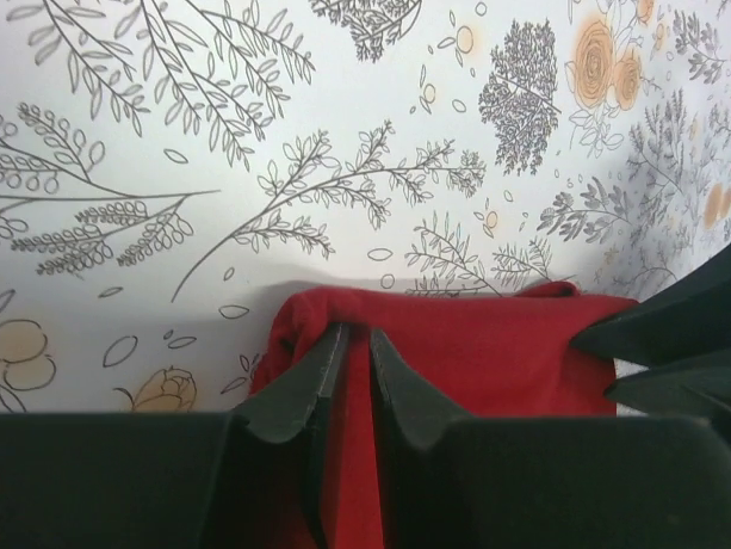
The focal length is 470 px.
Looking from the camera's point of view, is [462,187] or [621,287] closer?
[462,187]

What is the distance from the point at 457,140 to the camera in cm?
17.6

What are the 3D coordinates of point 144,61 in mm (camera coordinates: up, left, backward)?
(48, 50, -104)

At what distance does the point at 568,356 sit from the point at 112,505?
0.886ft

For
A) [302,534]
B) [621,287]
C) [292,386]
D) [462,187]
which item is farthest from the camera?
[621,287]

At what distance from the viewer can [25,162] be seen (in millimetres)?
94

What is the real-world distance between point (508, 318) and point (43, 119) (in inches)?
6.97

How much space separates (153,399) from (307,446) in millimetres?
73

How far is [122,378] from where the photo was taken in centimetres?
11.6

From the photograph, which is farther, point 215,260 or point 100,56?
point 215,260

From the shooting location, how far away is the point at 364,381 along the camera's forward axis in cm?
15.3

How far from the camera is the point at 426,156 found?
16.8 cm

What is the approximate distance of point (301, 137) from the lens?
0.13m

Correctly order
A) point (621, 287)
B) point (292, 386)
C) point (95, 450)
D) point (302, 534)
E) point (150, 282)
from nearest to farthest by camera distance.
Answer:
point (95, 450)
point (302, 534)
point (292, 386)
point (150, 282)
point (621, 287)

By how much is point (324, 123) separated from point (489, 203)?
89 mm

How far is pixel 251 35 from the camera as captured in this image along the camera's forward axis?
118mm

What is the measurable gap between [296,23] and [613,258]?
24.8cm

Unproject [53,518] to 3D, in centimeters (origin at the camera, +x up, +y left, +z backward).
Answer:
(-1.6, 2.0, -2.9)

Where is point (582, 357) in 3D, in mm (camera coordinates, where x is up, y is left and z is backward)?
(-48, -126, -272)

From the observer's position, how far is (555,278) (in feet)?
0.82

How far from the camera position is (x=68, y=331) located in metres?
0.11

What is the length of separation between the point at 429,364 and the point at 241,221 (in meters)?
0.09

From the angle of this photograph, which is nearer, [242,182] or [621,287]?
[242,182]
